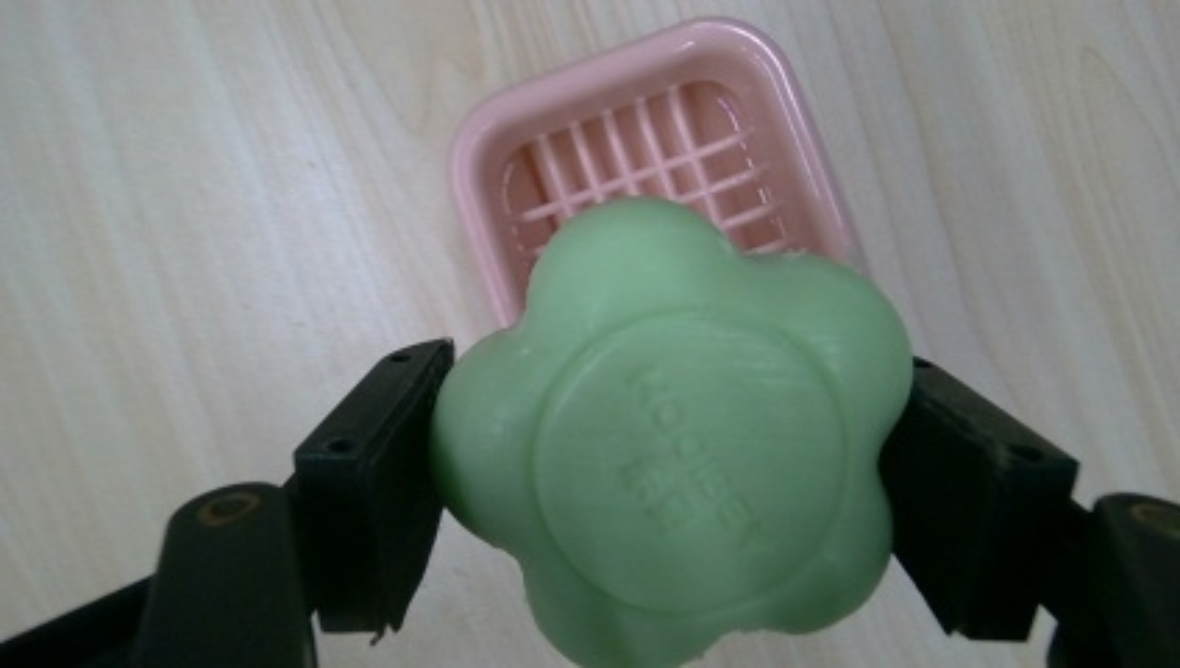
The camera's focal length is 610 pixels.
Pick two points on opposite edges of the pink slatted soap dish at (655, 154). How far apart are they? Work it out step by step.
Real size ≈ 8.5 cm
Opposite edges: (470, 244), (814, 132)
Size in the image = √((814 - 470)² + (244 - 132)²) = 362 px
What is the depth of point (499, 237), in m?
0.145
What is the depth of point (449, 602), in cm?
18.0
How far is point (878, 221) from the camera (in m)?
0.173
